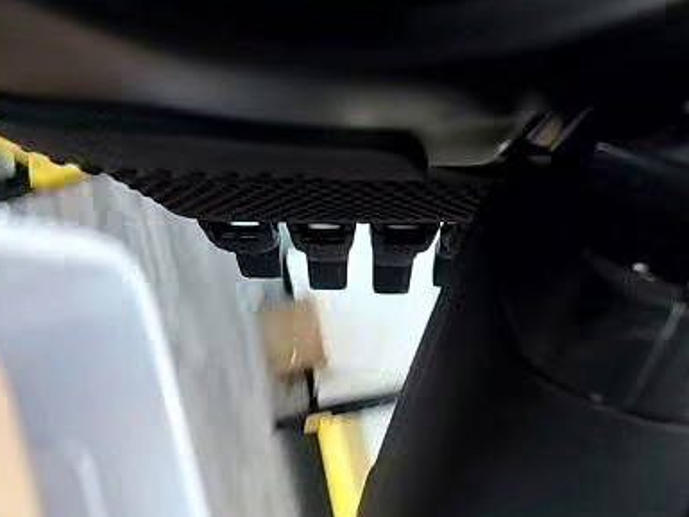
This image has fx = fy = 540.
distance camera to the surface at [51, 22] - 5 cm.
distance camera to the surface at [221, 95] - 6 cm.
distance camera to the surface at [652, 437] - 5 cm.
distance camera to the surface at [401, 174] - 7 cm.
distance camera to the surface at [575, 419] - 5 cm.
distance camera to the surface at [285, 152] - 6 cm.
